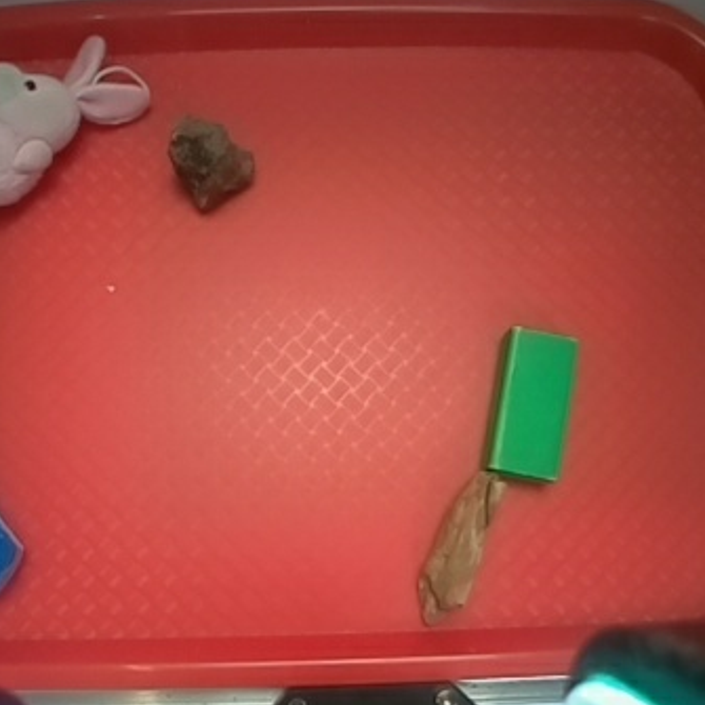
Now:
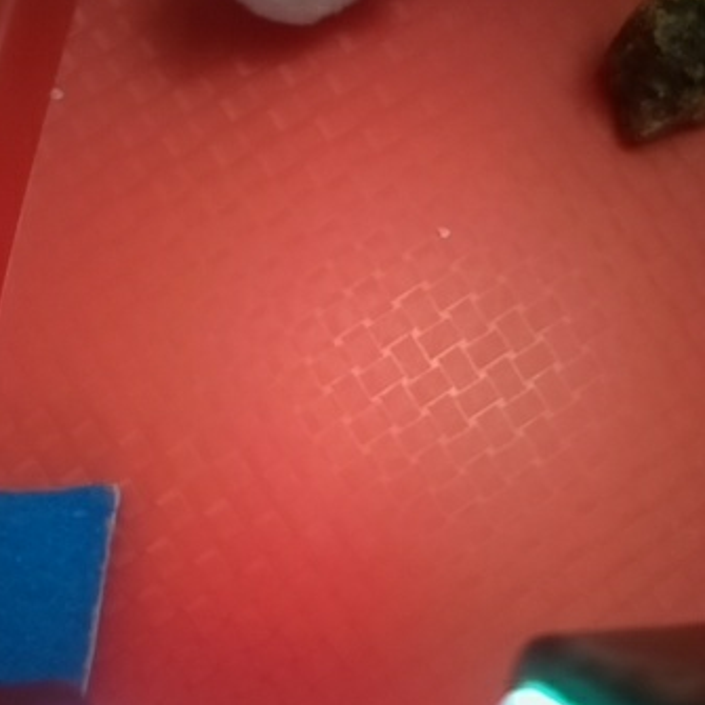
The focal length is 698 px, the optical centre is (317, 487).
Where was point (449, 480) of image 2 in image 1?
[145, 418]
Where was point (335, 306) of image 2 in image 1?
[64, 342]
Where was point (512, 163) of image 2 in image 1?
[141, 242]
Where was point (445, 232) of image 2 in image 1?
[111, 288]
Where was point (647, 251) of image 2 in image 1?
[227, 267]
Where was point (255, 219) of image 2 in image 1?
[13, 309]
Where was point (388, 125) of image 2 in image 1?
[71, 241]
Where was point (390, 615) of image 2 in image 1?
[130, 498]
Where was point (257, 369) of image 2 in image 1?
[30, 385]
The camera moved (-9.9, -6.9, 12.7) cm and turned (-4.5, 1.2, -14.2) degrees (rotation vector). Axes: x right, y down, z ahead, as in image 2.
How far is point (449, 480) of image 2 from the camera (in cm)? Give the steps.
In image 1: (145, 418)
Lens distortion: small
Without the rotation = (145, 418) rotated by (4.5, -1.2, 14.2) degrees = (157, 319)
Disparity in x = 157 - 449 = -292 px
Pixels from centre = 157 - 317 = -160 px
Depth = (focal length × move right - pixels from centre × move ahead) / disparity = (698 × (-9.9) - (-160) × 12.7) / (-292) = (-6910.2 - (-2032)) / (-292) = -4878.2 / (-292) = 16.7 cm
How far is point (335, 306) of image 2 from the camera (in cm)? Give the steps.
In image 1: (64, 342)
Lens distortion: small
Without the rotation = (64, 342) rotated by (4.5, -1.2, 14.2) degrees = (93, 221)
Disparity in x = 93 - 335 = -242 px
Pixels from centre = 93 - 317 = -224 px
Depth = (focal length × move right - pixels from centre × move ahead) / disparity = (698 × (-9.9) - (-224) × 12.7) / (-242) = (-6910.2 - (-2844.8)) / (-242) = -4065.4 / (-242) = 16.8 cm
